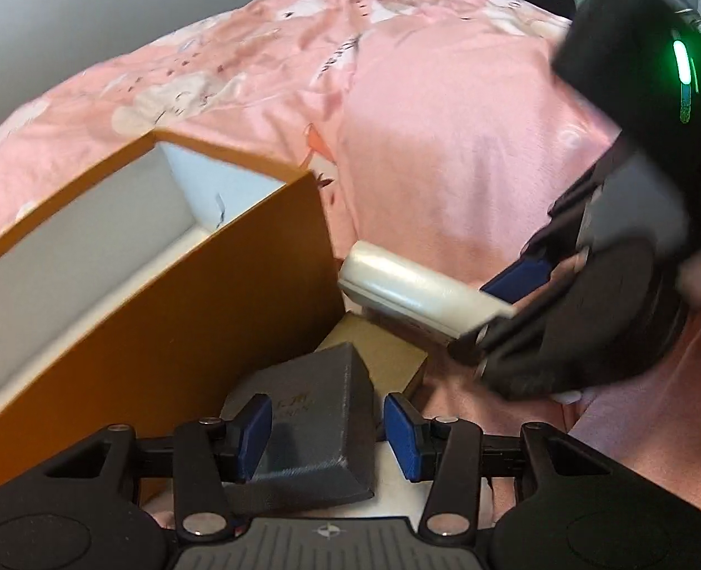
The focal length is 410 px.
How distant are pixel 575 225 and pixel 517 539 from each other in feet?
0.439

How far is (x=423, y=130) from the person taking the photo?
0.276 metres

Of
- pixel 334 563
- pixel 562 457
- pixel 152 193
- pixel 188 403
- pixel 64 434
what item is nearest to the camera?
pixel 334 563

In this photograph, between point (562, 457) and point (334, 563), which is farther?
point (562, 457)

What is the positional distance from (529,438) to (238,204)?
0.777 ft

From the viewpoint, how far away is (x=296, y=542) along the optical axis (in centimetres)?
5.2

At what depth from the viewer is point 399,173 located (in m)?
0.286

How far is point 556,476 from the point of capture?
6.6 cm

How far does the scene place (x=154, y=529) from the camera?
0.164ft

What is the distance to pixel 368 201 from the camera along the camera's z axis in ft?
0.982

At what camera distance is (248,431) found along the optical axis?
104mm

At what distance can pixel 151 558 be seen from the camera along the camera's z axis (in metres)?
0.043

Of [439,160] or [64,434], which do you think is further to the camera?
[439,160]

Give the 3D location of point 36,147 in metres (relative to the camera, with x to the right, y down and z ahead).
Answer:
(-0.444, -0.204, 0.429)

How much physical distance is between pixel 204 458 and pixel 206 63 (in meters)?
0.719

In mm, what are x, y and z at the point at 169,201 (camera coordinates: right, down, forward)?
(-160, -76, 331)

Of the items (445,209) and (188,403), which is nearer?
(188,403)

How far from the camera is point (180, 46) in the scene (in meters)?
0.711

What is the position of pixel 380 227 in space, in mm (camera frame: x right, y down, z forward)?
(22, -42, 295)

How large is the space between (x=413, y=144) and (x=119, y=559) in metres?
0.288

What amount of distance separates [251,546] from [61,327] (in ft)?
1.164

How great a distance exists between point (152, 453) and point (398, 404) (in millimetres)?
76

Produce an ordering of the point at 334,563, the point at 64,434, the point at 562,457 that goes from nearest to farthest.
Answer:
1. the point at 334,563
2. the point at 562,457
3. the point at 64,434
